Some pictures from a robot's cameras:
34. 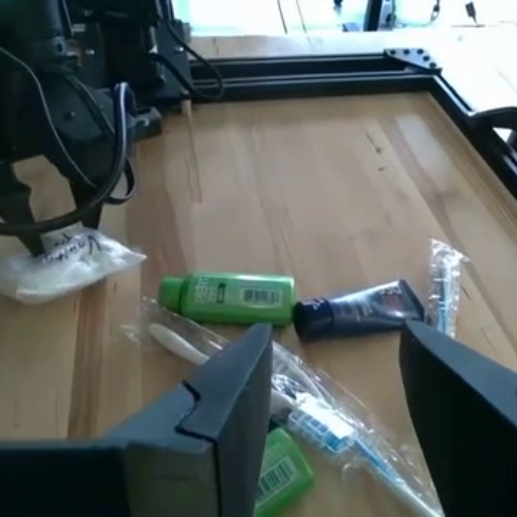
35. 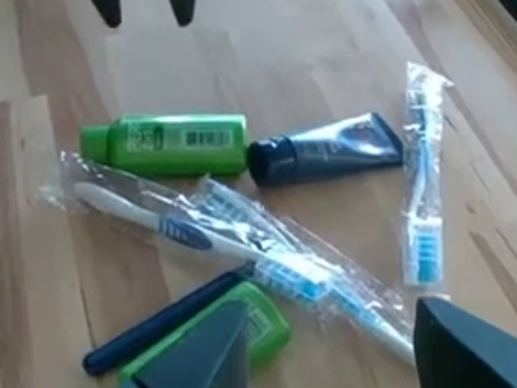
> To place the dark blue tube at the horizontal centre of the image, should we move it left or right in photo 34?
Left
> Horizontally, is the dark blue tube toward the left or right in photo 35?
Left
